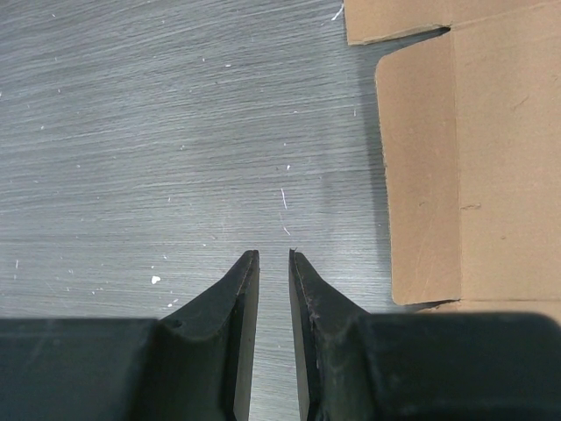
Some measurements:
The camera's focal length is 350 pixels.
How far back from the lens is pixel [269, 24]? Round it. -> 25 cm
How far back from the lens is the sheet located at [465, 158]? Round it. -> 22 cm
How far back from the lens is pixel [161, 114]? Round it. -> 29 cm
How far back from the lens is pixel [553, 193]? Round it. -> 21 cm
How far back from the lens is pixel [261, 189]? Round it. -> 28 cm
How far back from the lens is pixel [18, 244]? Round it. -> 38 cm
